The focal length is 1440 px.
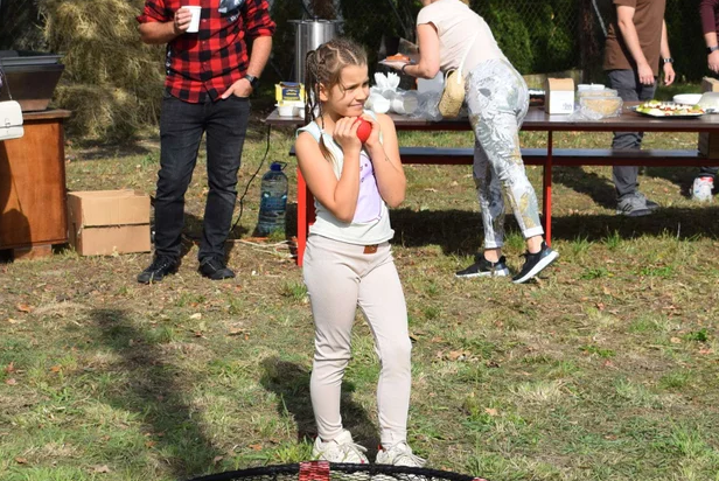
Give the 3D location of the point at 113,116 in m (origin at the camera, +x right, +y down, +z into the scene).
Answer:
(-2.51, -1.27, 14.71)

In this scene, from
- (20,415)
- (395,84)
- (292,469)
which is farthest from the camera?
(395,84)

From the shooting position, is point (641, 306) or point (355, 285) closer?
point (355, 285)

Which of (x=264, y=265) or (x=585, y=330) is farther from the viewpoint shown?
(x=264, y=265)

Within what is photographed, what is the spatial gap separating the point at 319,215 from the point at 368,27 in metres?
14.9

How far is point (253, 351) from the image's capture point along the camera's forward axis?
6.88 meters

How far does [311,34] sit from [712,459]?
469 centimetres

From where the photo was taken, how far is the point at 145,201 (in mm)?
9142

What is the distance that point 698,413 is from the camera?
5.89 metres

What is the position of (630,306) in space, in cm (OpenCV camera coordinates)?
(146, 35, 772)

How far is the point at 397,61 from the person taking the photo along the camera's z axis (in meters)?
8.27

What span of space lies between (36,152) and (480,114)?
2.79 meters

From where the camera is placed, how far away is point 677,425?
18.8 ft

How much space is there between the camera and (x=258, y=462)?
535cm

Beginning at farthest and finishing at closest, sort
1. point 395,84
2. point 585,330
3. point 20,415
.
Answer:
point 395,84 → point 585,330 → point 20,415

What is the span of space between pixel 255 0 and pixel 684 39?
43.1 feet

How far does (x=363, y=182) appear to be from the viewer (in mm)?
4752

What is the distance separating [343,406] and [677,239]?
3881 millimetres

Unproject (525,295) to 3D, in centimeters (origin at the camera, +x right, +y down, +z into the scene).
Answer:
(92, 31, 794)

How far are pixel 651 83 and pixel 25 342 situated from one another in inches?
199

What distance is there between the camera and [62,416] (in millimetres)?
5925

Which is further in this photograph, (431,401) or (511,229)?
(511,229)

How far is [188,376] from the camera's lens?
6.52m
